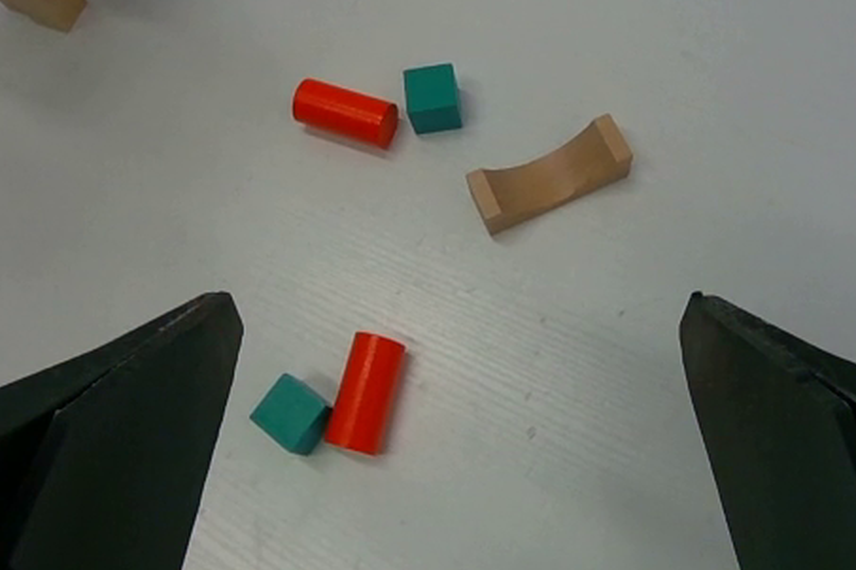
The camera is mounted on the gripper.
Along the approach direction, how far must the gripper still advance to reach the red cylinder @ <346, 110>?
Estimated 19.5 cm.
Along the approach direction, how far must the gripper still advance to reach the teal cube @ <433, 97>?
Estimated 19.8 cm.
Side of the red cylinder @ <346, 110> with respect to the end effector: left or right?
From what I can see, left.
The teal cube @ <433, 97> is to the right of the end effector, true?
no
